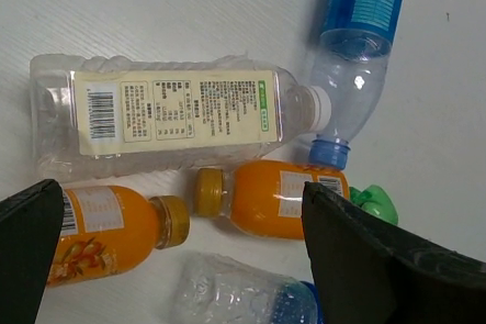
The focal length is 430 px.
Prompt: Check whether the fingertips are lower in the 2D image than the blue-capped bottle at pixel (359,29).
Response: Yes.

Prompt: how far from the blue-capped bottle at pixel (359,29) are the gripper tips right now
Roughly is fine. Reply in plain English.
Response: Straight-line range from the fingertips to the blue-capped bottle at pixel (359,29): 0.28 meters.

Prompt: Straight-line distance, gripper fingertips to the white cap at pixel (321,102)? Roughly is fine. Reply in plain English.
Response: Distance from the fingertips to the white cap at pixel (321,102): 0.23 meters.

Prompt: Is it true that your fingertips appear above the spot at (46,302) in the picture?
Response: Yes.

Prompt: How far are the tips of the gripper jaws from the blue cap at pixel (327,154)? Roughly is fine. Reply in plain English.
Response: The blue cap at pixel (327,154) lies roughly 0.25 meters from the fingertips.

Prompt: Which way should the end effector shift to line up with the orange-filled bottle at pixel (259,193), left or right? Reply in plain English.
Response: The lateral correction needed for the orange-filled bottle at pixel (259,193) is to the right.

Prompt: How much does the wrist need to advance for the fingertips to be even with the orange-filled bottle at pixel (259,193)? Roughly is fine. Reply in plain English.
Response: In the pointing direction, the distance still to close between the jaws and the orange-filled bottle at pixel (259,193) is 0.09 meters.

